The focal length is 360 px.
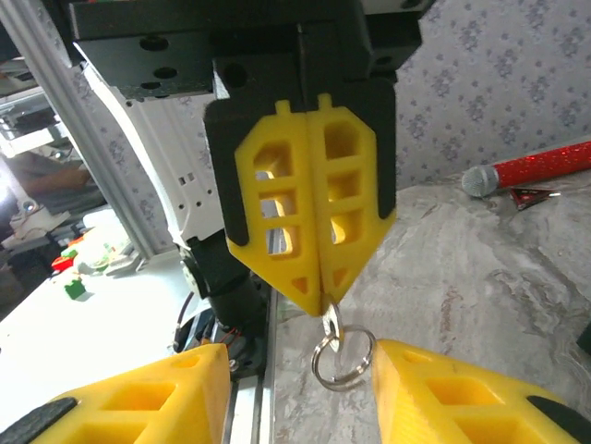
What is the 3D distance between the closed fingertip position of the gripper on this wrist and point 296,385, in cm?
30.6

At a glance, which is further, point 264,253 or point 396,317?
point 396,317

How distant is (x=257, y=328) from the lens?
0.456 meters

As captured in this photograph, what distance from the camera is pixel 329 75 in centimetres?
9.3

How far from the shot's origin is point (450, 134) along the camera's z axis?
2.317ft

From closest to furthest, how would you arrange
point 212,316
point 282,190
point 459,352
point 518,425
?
point 518,425
point 282,190
point 459,352
point 212,316

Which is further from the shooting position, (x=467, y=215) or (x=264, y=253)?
(x=467, y=215)

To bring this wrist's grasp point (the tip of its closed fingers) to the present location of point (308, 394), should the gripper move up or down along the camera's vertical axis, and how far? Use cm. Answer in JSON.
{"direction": "down", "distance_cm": 13.4}

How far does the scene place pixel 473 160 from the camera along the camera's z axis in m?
0.729

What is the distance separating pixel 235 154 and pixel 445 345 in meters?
0.341

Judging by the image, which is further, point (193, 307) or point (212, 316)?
point (193, 307)

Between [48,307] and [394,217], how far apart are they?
2.745 feet

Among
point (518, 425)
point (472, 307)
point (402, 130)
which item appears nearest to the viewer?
point (518, 425)

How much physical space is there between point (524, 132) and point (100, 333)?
33.84 inches

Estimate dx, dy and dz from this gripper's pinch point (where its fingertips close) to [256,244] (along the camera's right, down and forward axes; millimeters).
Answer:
(-12, -29, 7)

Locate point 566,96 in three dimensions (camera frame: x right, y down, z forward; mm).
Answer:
(515, -240, 681)

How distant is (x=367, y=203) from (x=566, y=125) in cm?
80.9

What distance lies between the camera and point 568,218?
466 millimetres

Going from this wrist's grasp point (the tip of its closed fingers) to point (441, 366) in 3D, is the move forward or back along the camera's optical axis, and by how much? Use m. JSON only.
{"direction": "back", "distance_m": 0.019}

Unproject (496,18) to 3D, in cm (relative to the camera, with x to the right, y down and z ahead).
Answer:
(34.9, -35.7, 62.3)

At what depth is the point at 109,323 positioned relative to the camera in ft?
1.966

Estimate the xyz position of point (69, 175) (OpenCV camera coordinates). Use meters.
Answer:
(-0.726, -0.151, 1.144)

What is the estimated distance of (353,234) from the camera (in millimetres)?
112

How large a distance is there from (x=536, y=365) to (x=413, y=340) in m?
0.108

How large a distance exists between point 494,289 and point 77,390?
1.398ft

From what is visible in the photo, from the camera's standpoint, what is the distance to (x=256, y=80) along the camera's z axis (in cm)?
9.0

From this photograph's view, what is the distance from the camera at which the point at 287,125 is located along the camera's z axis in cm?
9.3
